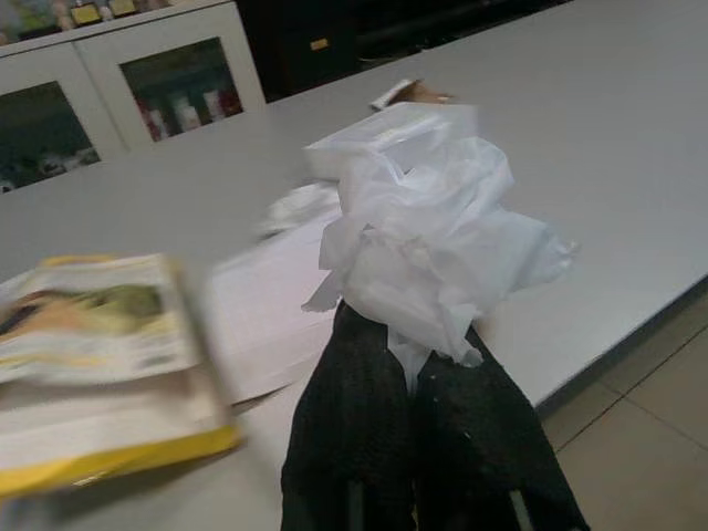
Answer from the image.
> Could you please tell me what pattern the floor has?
Square tiles with dark lines
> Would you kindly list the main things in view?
Crumpled white material, yellow-edged packaging, white sheets, a table, cabinets, black gripper jaws and a tiled floor
> is the spot at <274, 221> behind the spot at <430, 312> depth-wise
Write 1 for yes and 0 for no.
1
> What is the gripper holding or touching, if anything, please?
A crumpled, thin white sheet
> Compare the depth of the spot at <267, 479> and the spot near <100, 332>; which is closer to the camera? Reply in plain English.
Comparing the spot at <267, 479> and the spot near <100, 332>, the smaller distance from the camera belongs to the spot at <267, 479>.
> What distance is the crumpled white tissue near <426, 249> from the camera at? Reply in plain English.
Looking through the camera, the crumpled white tissue near <426, 249> is about 0.074 m away.
